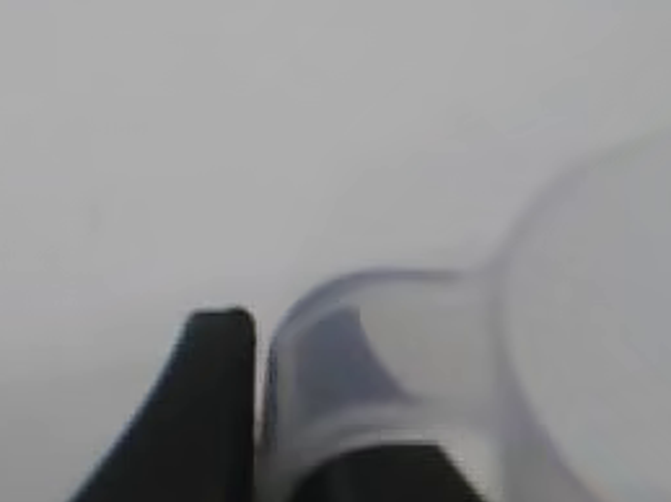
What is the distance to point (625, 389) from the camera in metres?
0.207

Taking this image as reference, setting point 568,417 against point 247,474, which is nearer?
point 247,474

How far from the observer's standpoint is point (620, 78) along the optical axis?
25.7cm

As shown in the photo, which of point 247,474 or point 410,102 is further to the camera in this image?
point 410,102

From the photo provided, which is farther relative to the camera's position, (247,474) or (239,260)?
(239,260)

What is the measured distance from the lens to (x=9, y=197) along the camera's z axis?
23.6 centimetres

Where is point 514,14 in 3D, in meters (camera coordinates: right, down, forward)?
(0.036, -0.048, 0.271)

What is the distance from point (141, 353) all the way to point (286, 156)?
5.0cm

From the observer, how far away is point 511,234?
0.753ft

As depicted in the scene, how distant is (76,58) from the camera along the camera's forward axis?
0.262 metres

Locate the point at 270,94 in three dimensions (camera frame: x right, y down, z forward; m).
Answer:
(-0.012, -0.030, 0.254)

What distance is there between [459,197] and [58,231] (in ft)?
0.230

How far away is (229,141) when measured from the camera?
246 millimetres

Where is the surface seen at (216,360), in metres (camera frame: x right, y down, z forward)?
(-0.010, 0.009, 0.108)

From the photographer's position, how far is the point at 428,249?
0.744 feet

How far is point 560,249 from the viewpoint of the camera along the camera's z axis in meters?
0.226

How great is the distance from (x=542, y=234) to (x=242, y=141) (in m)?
0.057

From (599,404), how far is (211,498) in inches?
4.96

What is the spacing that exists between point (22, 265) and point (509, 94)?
0.314 feet

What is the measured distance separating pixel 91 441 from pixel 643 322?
8.7 centimetres

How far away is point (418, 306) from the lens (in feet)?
0.716
